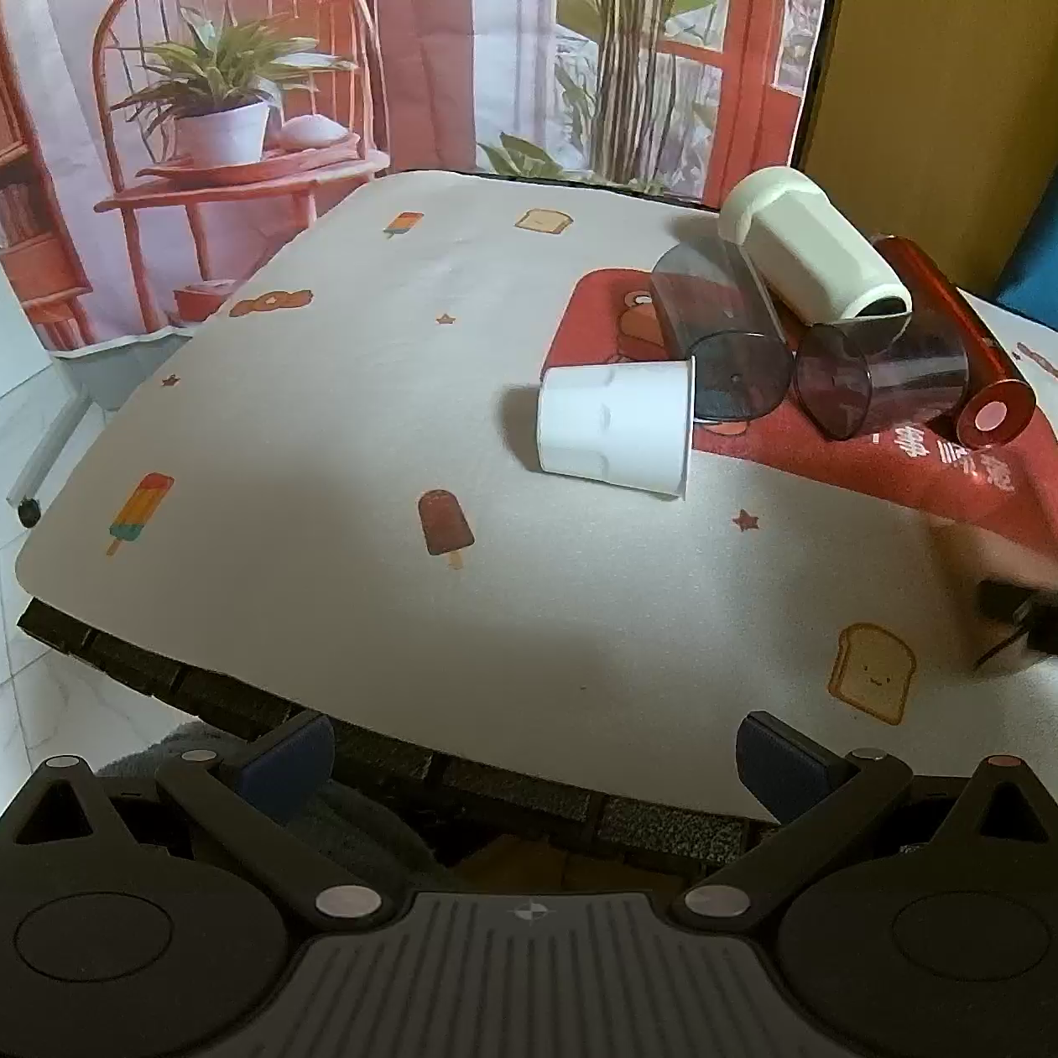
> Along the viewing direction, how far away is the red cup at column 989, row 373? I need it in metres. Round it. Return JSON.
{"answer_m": 0.28}
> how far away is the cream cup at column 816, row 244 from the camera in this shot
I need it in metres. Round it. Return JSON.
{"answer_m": 0.32}
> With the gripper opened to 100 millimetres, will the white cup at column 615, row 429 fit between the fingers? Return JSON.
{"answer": true}
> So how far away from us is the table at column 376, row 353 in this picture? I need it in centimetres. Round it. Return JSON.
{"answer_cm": 33}
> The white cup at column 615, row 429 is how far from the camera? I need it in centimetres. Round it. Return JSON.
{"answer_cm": 24}
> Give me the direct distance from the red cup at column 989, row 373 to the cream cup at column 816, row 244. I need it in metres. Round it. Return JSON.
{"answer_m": 0.13}
